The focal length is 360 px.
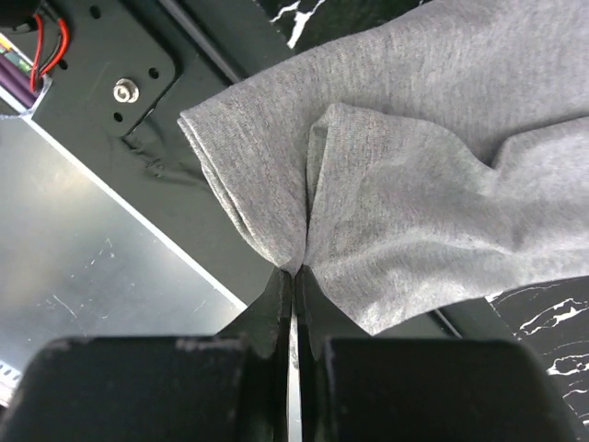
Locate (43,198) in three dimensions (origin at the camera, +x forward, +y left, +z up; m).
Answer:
(0.281, 0.200, 0.021)

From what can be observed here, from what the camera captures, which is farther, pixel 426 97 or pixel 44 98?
pixel 44 98

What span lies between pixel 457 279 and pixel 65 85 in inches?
10.47

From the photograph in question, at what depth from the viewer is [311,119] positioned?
0.505ft

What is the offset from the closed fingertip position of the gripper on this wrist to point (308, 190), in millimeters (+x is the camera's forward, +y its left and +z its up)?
(5, -6, 34)

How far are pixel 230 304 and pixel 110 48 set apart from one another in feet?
0.678

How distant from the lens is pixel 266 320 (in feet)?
0.288

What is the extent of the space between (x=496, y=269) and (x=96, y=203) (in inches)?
11.24

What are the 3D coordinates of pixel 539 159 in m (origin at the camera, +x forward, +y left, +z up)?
(0.190, -0.128, 0.035)

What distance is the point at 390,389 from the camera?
1.22 inches

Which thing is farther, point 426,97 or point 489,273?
point 489,273

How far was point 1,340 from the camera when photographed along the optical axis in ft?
1.315

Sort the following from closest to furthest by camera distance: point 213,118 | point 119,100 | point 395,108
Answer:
point 213,118, point 395,108, point 119,100

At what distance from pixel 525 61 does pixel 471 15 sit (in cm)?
3.7

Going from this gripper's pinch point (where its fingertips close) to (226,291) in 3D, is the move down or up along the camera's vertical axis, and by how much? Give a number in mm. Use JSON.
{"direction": "down", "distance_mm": 36}

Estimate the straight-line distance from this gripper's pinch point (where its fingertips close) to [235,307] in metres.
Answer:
0.180

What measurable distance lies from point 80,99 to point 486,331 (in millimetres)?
340

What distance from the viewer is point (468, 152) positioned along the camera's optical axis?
0.609 ft

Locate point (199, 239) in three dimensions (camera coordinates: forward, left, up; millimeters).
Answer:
(275, 76, -11)

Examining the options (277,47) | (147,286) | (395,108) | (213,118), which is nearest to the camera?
(213,118)

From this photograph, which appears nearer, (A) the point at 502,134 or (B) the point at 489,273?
(A) the point at 502,134

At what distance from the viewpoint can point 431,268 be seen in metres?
0.207

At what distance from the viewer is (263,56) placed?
0.657 feet

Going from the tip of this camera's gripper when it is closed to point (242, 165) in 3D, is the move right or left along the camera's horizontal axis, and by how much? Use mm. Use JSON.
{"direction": "left", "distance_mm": 19}

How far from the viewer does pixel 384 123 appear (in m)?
0.161

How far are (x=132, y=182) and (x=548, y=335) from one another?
0.338m

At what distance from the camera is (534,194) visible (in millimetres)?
203
